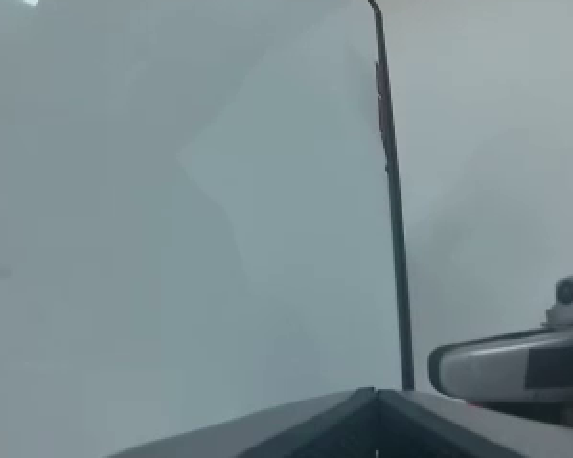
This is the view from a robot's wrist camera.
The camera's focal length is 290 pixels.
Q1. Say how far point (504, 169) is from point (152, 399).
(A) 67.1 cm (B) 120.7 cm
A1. A

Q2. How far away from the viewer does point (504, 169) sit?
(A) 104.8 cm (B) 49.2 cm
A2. B

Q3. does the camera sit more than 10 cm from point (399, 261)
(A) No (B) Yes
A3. B

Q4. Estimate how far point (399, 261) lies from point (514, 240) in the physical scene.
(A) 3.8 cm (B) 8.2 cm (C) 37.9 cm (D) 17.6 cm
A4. C

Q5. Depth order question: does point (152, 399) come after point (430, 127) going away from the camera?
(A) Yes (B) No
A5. B

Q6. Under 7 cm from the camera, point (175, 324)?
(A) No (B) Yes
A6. A

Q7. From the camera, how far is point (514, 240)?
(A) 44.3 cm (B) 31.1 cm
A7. A

